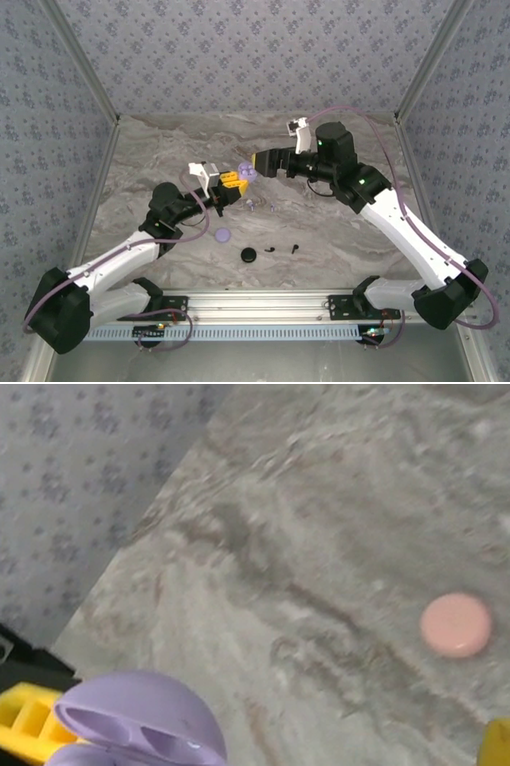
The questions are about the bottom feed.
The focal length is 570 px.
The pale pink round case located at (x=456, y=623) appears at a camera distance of 43.0 centimeters.
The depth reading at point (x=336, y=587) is 52.5 centimeters.
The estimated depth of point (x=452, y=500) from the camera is 50.3 centimeters.
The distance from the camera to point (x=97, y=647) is 66.3 centimeters.
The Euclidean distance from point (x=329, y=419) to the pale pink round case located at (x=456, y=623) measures 30.0 centimeters.
